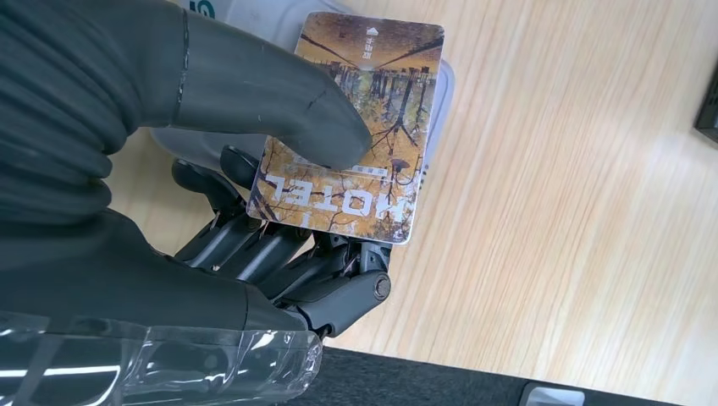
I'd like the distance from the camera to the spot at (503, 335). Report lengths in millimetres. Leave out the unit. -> 259
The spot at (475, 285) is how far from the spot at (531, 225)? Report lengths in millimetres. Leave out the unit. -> 58
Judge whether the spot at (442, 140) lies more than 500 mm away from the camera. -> nope
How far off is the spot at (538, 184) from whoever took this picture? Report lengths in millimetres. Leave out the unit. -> 247
